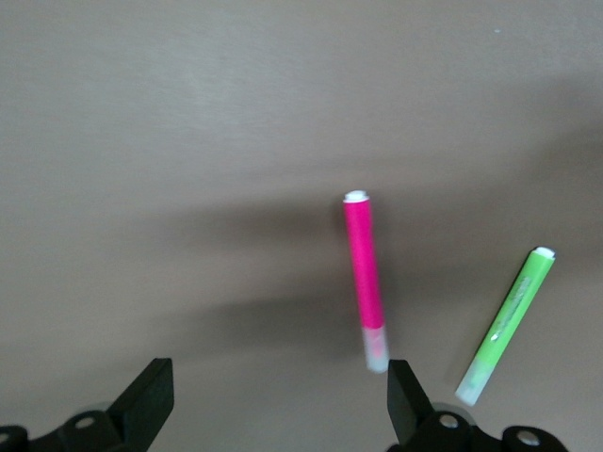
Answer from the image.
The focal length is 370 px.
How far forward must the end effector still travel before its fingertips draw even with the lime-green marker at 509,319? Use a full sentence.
In the gripper's forward direction, the gap from the tips to the lime-green marker at 509,319 measures 4.1in.
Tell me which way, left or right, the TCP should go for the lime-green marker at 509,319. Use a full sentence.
Relative to the gripper, the lime-green marker at 509,319 is on the right.
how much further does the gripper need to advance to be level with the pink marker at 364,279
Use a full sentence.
In the pointing direction, the distance still to close between the jaws and the pink marker at 364,279 is 3.4in.
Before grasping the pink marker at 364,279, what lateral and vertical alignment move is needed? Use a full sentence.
Aiming the tool tip at the pink marker at 364,279 without moving forward requires 2.0in right and 0.8in up.
